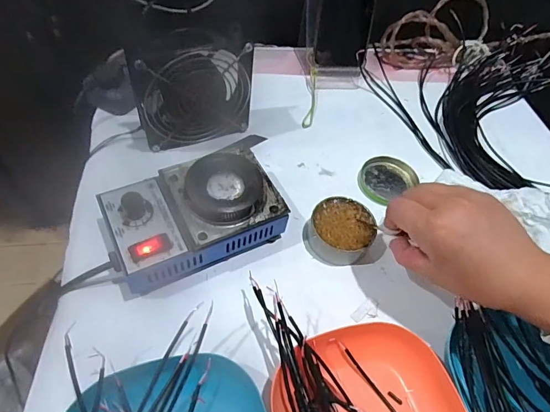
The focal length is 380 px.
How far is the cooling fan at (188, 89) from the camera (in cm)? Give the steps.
Endpoints: (125, 55), (253, 55)
True size ≈ 13.7 cm
Size in the image = 253 − 125 = 128 px
Depth = focal length × true size / size in the image = 380 × 13.7 / 128 = 40.7 cm
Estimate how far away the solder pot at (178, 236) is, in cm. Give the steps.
Endpoints: (107, 253), (275, 187)
True size ≈ 16.7 cm
Size in the image = √((275 − 107)² + (253 − 187)²) = 180 px
Depth = focal length × true size / size in the image = 380 × 16.7 / 180 = 35.3 cm
